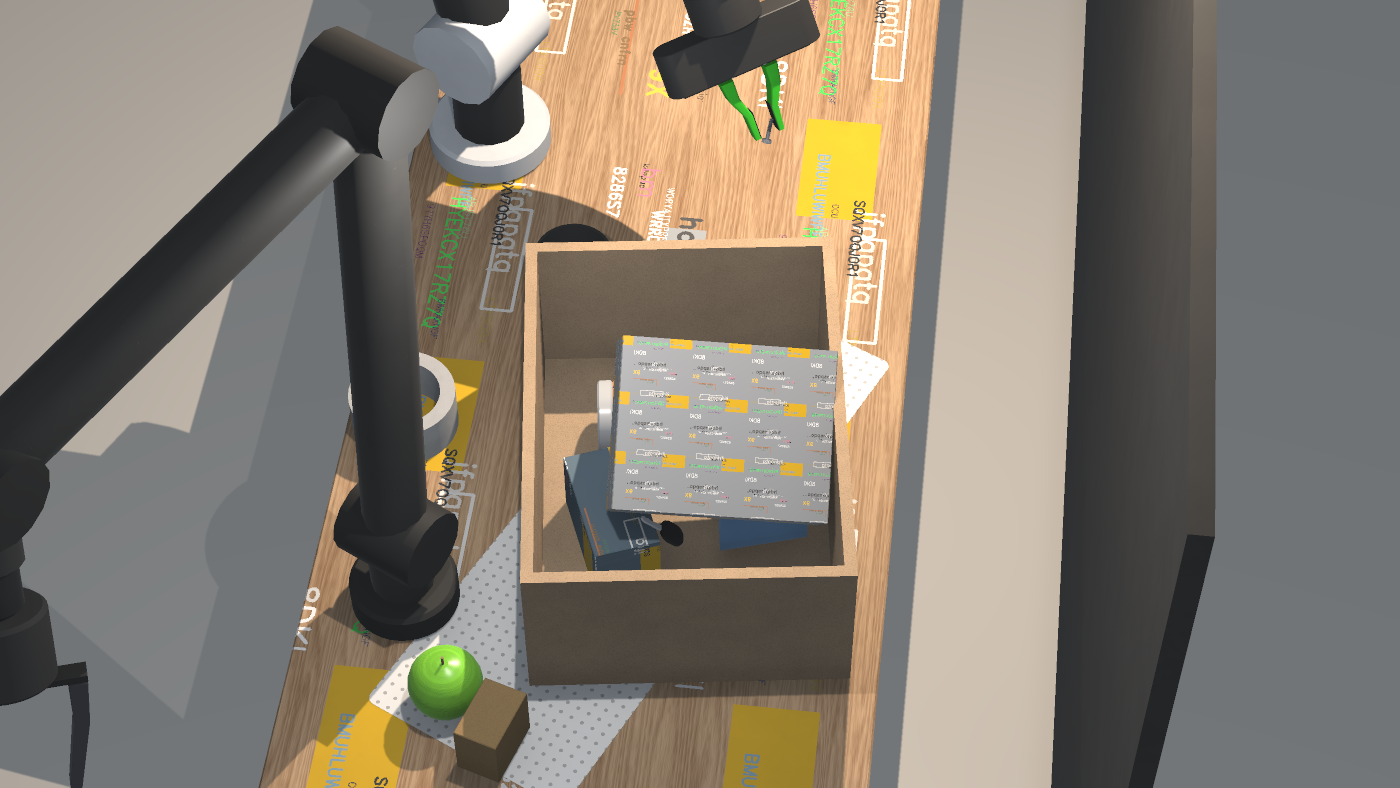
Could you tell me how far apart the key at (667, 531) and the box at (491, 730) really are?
0.26m.
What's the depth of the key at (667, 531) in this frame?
2.65m.
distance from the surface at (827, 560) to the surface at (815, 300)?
0.27m.
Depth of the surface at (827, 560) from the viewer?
2.71m.
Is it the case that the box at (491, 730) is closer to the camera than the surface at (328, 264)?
Yes.
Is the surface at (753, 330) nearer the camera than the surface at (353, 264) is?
No.
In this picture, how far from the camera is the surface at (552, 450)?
2.79m.
